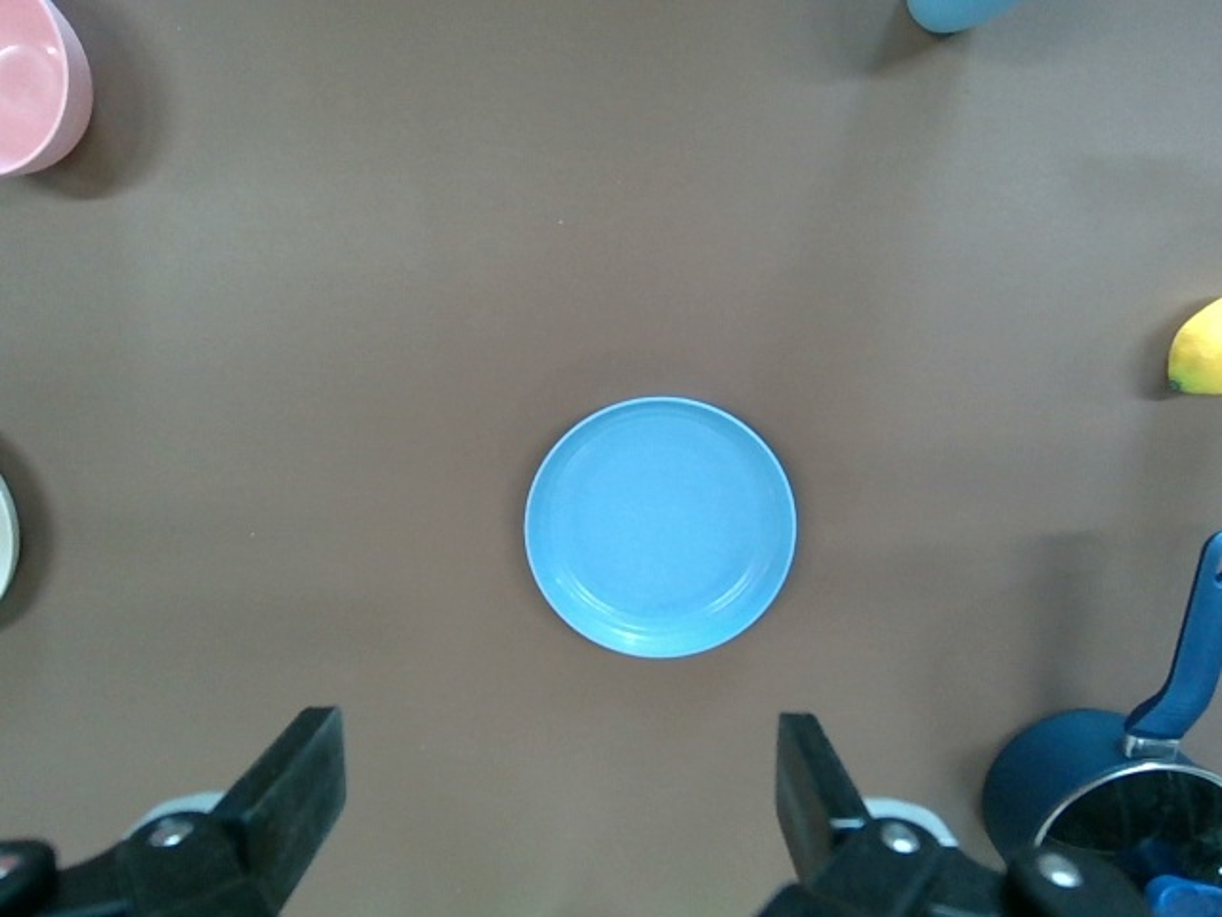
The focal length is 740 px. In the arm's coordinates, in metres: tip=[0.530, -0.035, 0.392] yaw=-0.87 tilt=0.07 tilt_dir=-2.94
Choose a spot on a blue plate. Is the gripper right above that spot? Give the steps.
Blue plate: pixel (659, 505)
Going straight down, the gripper lands at: (613, 449)
Gap right in the picture ≈ 0.035 m
Gap up in the picture ≈ -0.042 m
Picture right, in the arm's axes = (cos(yaw), sin(yaw)) = (cos(-0.87), sin(-0.87)) = (0.645, -0.764)
Picture up, in the arm's axes = (-sin(yaw), cos(yaw)) = (0.764, 0.645)
Move = gap right · picture right + gap up · picture up = 0.035 · (0.645, -0.764) + (-0.042) · (0.764, 0.645) = (-0.010, -0.054) m
Goal = tip + move = (0.530, -0.035) + (-0.010, -0.054) = (0.520, -0.089) m
Length of the move = √((-0.010)² + (-0.054)²) = 0.055 m
Lined up (within 0.02 m)? 0.055 ≥ 0.02, so no
